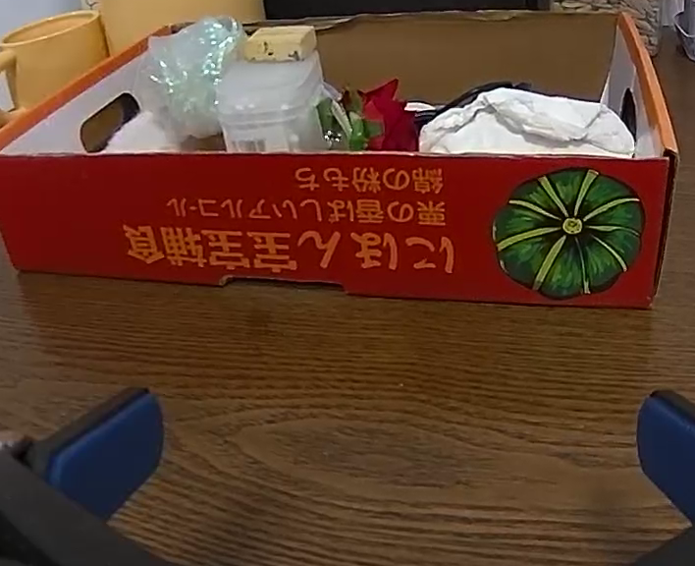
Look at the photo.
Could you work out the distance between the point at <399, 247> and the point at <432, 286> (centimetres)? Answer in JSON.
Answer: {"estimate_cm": 2.3}
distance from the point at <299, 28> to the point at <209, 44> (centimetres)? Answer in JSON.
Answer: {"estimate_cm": 4.7}
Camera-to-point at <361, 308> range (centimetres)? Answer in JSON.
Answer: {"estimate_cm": 31.7}
